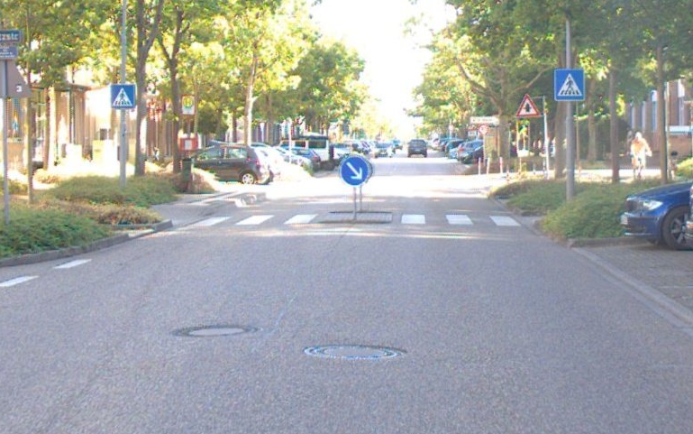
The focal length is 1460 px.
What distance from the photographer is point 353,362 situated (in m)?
10.3

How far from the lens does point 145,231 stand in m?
27.5

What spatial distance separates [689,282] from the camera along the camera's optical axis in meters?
16.0

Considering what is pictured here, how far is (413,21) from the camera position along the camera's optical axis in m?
71.9

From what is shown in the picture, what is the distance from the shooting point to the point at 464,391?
9.27m

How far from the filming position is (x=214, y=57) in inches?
2492

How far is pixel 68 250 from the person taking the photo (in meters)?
22.7

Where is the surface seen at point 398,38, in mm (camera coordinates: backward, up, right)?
(-72959, 8584, 2620)

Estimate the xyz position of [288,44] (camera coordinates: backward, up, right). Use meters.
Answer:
(-63.28, 7.13, -2.50)

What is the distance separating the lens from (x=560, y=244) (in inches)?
933

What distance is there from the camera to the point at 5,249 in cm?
2163

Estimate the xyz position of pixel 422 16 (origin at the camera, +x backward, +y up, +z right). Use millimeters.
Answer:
(-72559, 9586, 3801)
